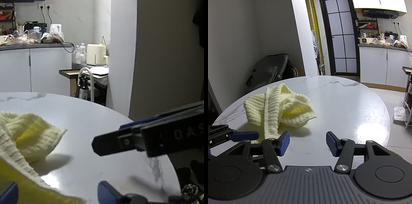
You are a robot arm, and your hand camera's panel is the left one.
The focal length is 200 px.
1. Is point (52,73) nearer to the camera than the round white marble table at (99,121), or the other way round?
The round white marble table at (99,121)
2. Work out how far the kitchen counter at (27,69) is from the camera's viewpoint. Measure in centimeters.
Around 198.6 cm
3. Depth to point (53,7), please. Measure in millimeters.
Around 2428 mm
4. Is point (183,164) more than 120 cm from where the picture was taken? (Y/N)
Y
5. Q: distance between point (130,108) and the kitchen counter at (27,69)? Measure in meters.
Around 1.266 m
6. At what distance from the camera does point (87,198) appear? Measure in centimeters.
Around 17.3 cm
